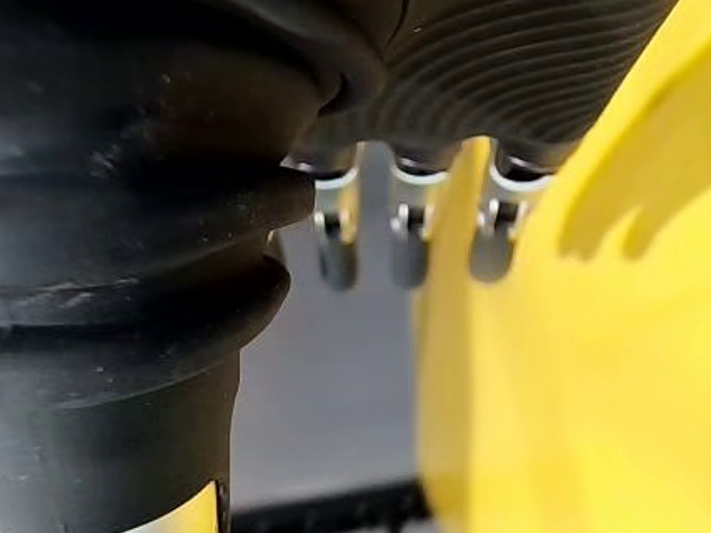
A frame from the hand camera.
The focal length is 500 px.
Prompt: At what distance from the camera does the surface at (460, 127) appear in millimeters? Answer in JSON.
Response: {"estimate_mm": 97}

Prompt: How far is the surface at (112, 528) from where the picture was taken in millimeters? Answer in JSON.
Response: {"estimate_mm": 63}

Prompt: Is the surface at (348, 125) nearer than 50 mm to the camera or not? Answer in JSON.
Response: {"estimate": false}

